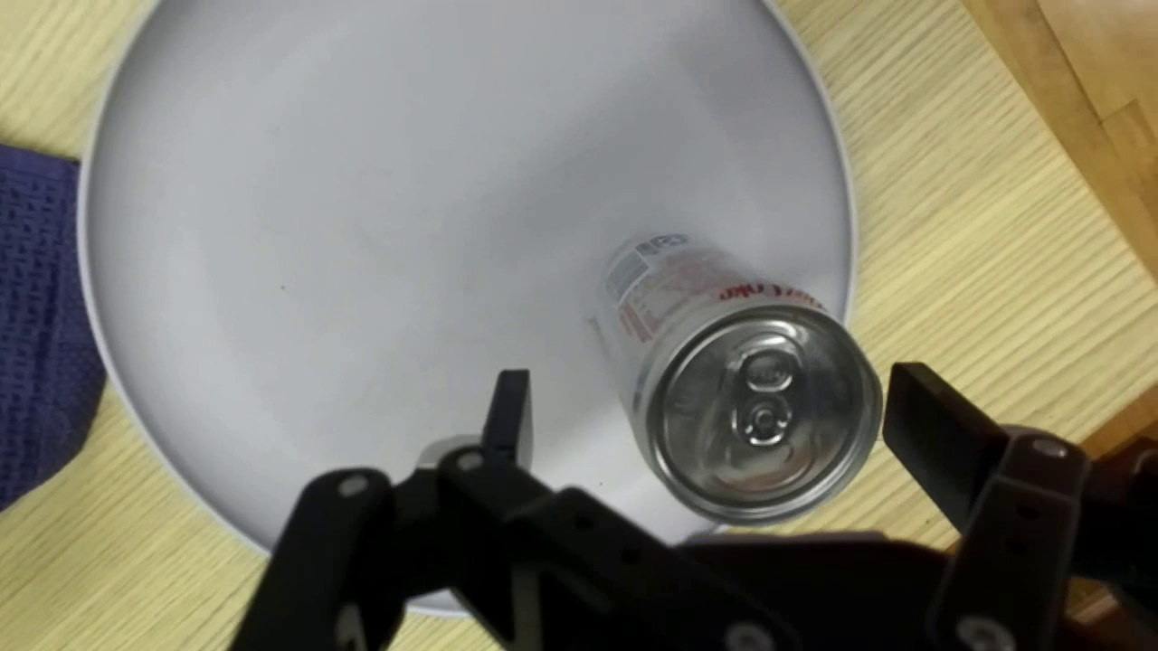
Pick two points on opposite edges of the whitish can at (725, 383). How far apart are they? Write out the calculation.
Real size: about 5.3 cm
Opposite edges: (671, 490), (777, 283)
Size in the image = sqrt((777 - 671)^2 + (490 - 283)^2) = 233 px
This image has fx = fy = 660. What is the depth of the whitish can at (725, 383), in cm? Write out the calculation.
Distance from the camera = focal length * real size / size in the image = 660 * 5.3 / 233 = 15.0 cm
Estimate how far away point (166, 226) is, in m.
0.229
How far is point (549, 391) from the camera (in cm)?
25.4
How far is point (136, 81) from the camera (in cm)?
21.3
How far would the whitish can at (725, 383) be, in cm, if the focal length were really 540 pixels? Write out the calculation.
Distance from the camera = focal length * real size / size in the image = 540 * 5.3 / 233 = 12.3 cm
